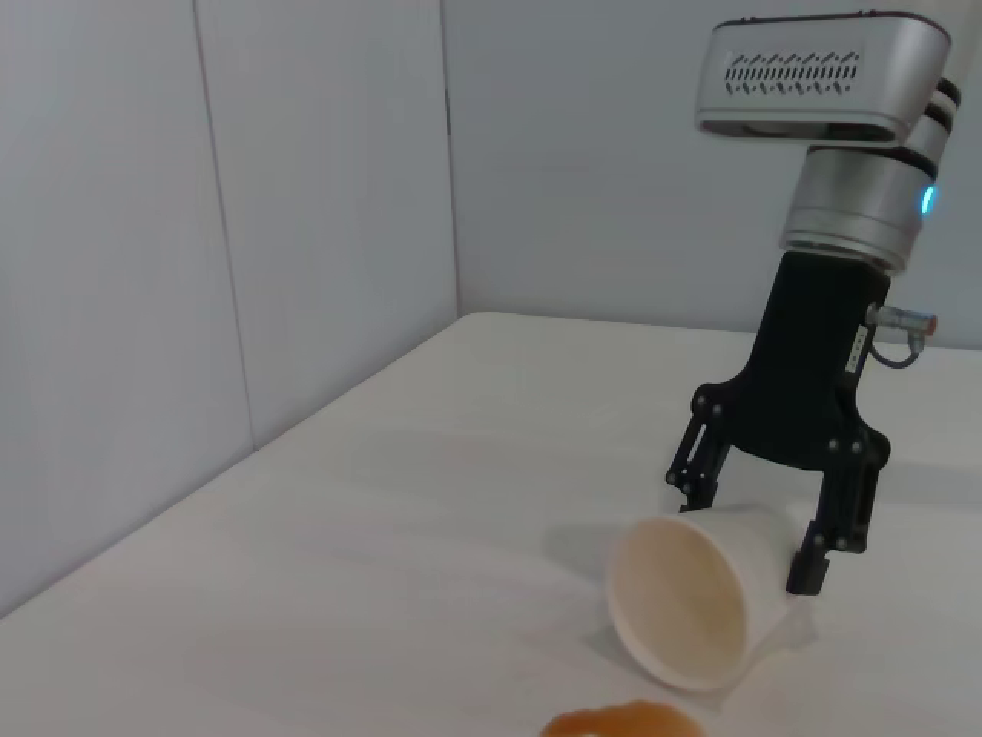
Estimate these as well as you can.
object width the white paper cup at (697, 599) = 8 cm
